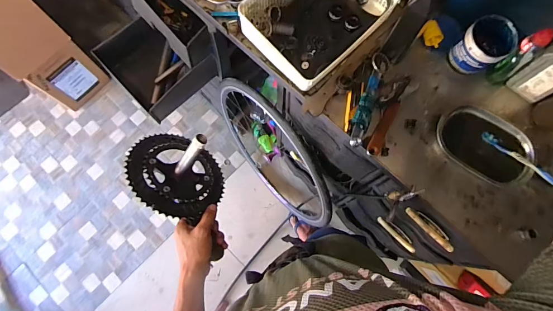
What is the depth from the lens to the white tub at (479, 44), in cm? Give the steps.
Edges: (449, 64), (513, 24)
True size across the view ≈ 17.6 cm
Size in pixels = sqrt((513 - 449)^2 + (64 - 24)^2) = 75 px
Focal length ≈ 320 px
Distance from the camera = focal length * true size / size in pixels = 320 * 17.6 / 75 = 75.1 cm
